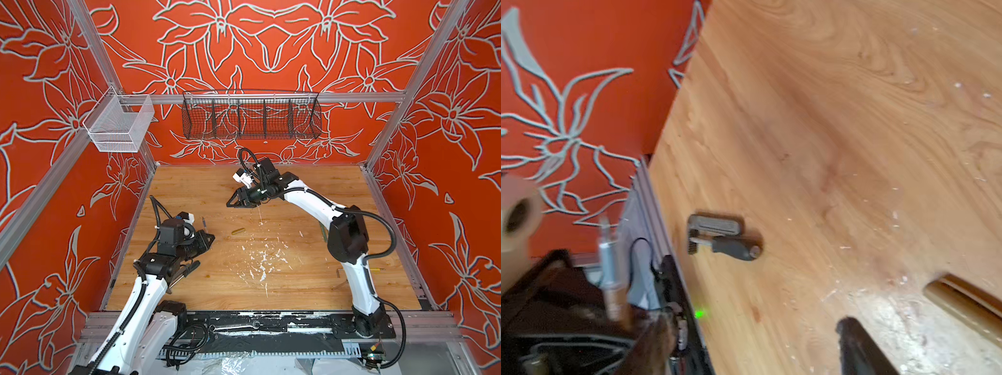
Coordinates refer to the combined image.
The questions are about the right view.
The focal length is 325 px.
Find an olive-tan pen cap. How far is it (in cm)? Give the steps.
Location: (980, 316)
Opposite edges: (974, 330), (996, 297)
Span in the image = sqrt((996 - 974)^2 + (330 - 297)^2) = 40 px
Physical span ≈ 2.3 cm
Distance = focal length * physical span / span in the image = 325 * 2.3 / 40 = 18.7 cm
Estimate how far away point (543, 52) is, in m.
0.466
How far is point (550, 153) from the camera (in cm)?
56.4
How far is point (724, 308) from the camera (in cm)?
39.8
